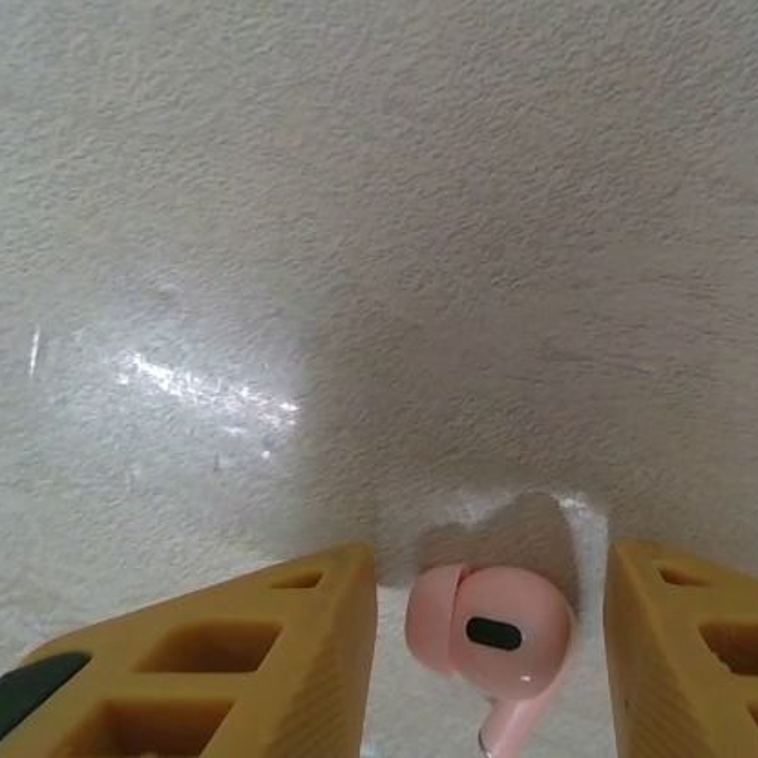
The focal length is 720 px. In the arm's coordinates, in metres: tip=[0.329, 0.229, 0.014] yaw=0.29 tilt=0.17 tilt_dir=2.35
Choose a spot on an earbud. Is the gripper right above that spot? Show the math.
Earbud: at (488, 627)
Spot straight below the gripper: (492, 574)
Gap right in the image: about 0.000 m
Gap up in the image: about -0.004 m
Image right, in the arm's axes = (cos(yaw), sin(yaw)) = (cos(0.29), sin(0.29)) = (0.958, 0.286)
Image up, in the arm's axes = (-sin(yaw), cos(yaw)) = (-0.286, 0.958)
Move = gap right * image right + gap up * image up = 0.000 * (0.958, 0.286) + (-0.004) * (-0.286, 0.958) = (0.001, -0.004) m
New position = tip + move = (0.329, 0.229) + (0.001, -0.004) = (0.330, 0.225) m
Distance to move = sqrt(0.001^2 + (-0.004)^2) = 0.004 m
Lined up (within 0.02 m)? 0.004 < 0.02, so yes
